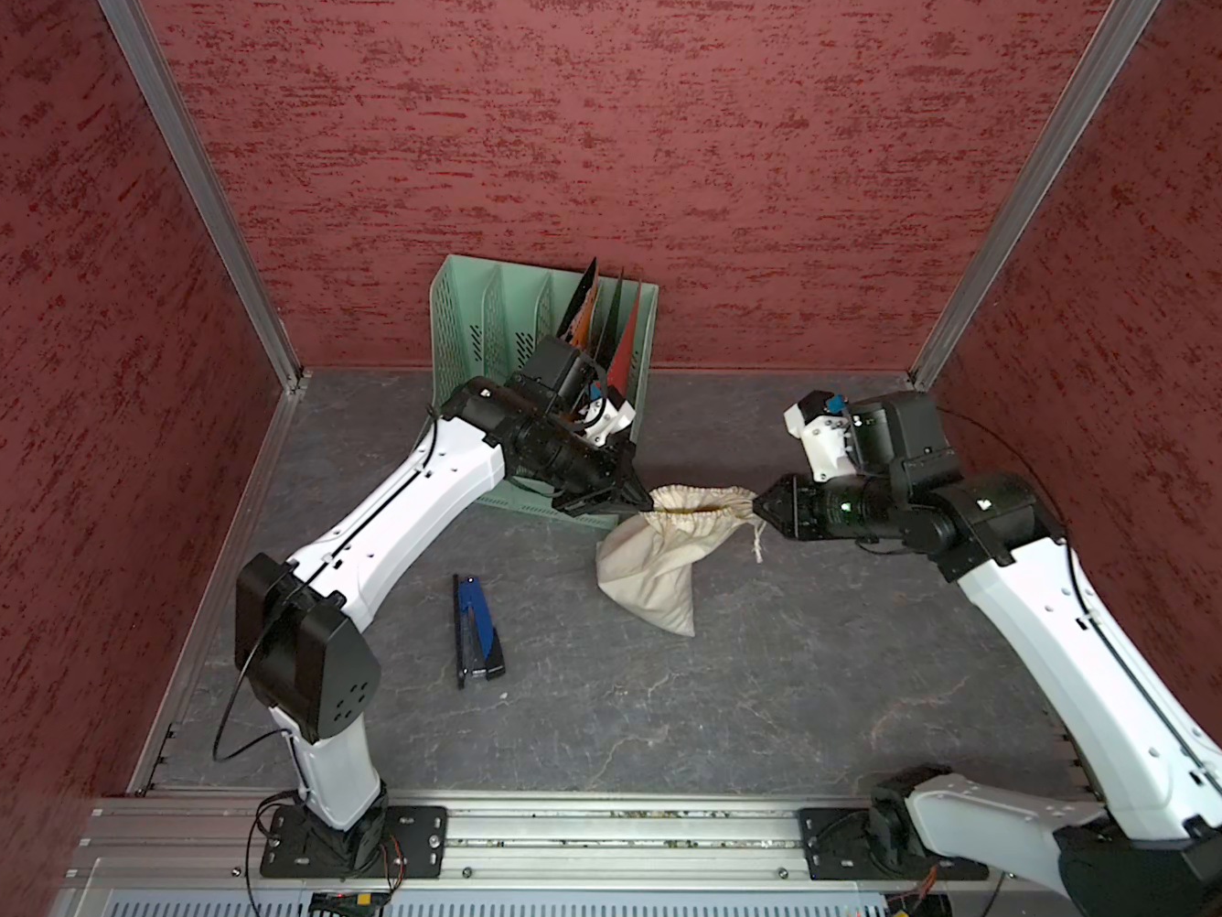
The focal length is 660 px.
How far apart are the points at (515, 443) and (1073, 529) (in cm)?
81.4
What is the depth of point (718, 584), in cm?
97.0
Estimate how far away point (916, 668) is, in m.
0.893
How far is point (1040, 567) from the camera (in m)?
0.458
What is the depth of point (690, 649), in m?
0.904
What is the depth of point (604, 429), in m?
0.719
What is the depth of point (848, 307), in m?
1.160
